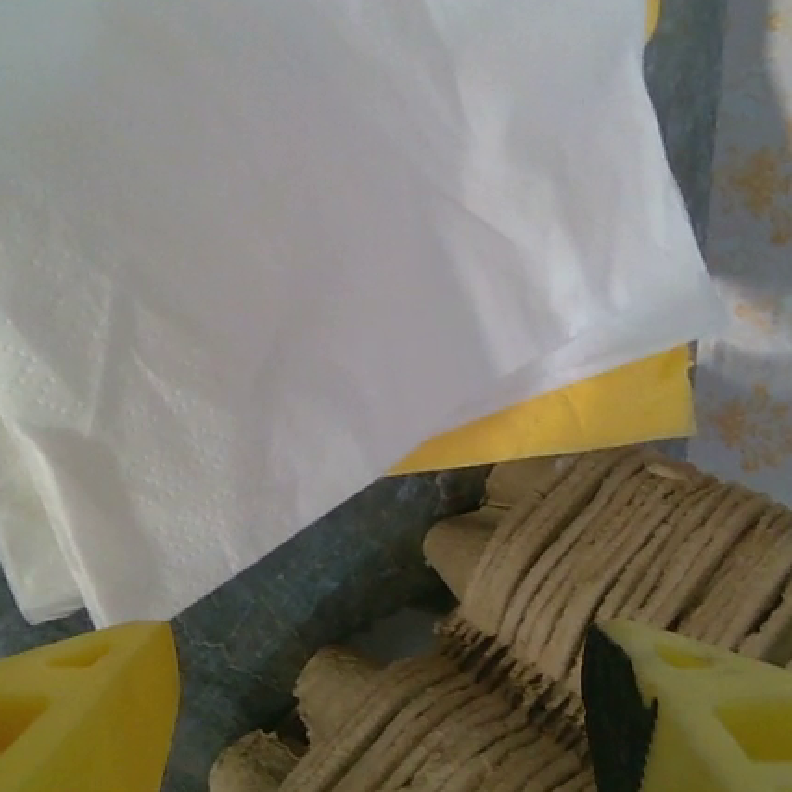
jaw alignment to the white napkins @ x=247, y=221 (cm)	left by 2 / up by 4
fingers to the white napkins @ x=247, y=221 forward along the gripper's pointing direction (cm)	5
